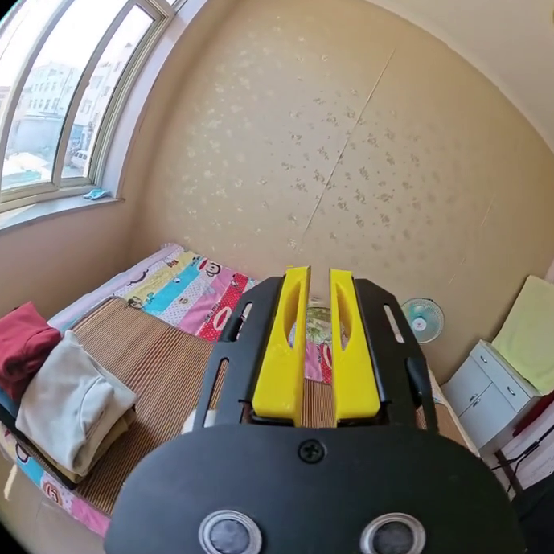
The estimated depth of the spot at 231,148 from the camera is 58.6 in.
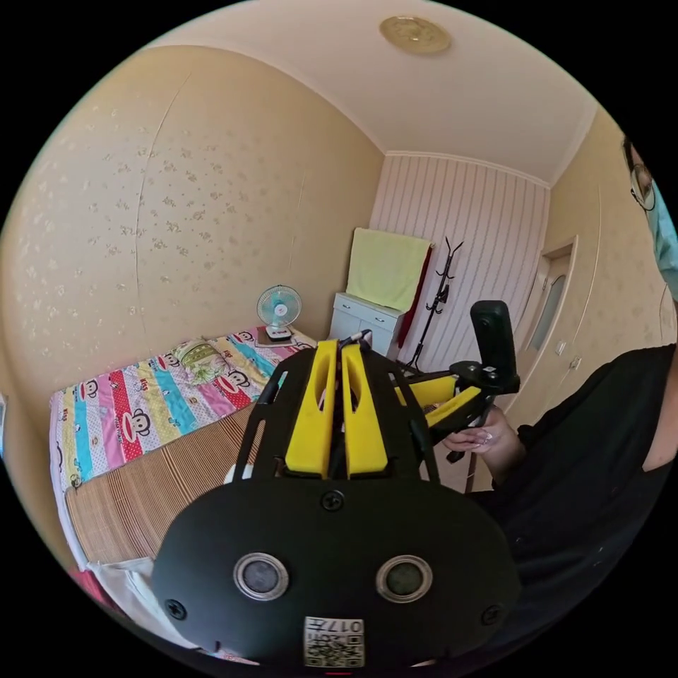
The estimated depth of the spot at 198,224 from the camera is 40.1 in.
